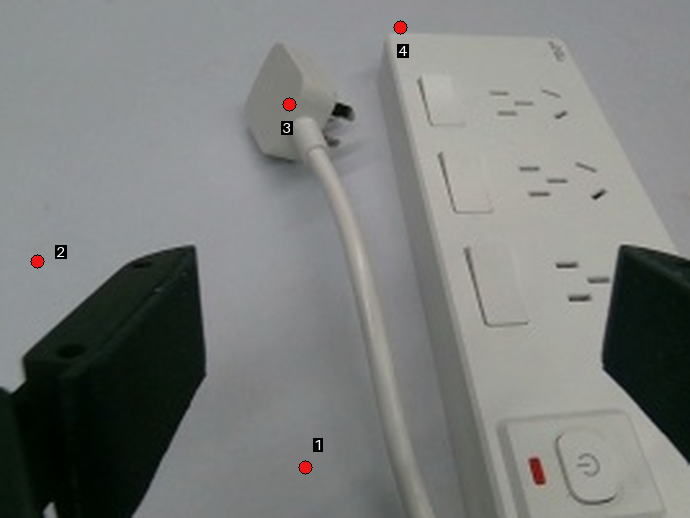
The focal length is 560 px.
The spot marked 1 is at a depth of 16.1 cm.
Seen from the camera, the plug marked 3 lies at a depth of 21.1 cm.
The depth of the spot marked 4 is 29.4 cm.
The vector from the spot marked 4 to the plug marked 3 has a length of 11.6 cm.
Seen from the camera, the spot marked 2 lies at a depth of 19.6 cm.
